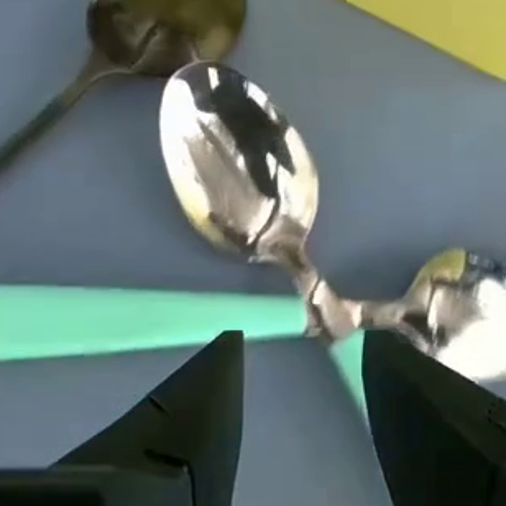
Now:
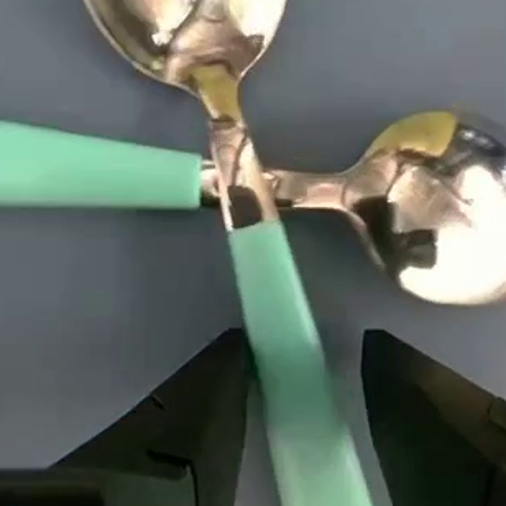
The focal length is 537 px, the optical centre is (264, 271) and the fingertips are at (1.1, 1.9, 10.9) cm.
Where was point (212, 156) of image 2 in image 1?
[300, 294]
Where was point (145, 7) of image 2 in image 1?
[239, 224]
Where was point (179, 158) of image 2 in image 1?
[272, 299]
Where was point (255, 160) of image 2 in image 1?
[330, 294]
